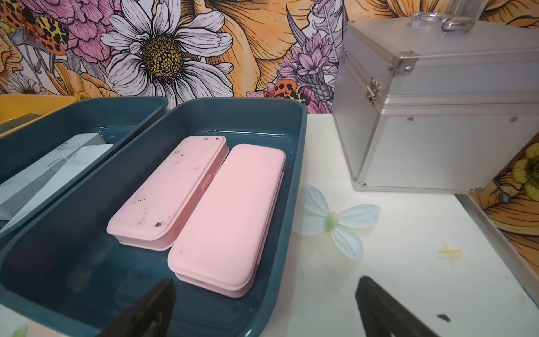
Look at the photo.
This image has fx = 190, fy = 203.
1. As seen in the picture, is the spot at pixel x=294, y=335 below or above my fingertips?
below
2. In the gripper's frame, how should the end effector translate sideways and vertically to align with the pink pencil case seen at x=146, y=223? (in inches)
left: 5.4 inches; down: 2.2 inches
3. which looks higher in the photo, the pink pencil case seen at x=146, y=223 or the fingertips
the pink pencil case seen at x=146, y=223
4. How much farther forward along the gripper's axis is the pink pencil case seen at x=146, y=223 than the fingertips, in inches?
approximately 4.2 inches
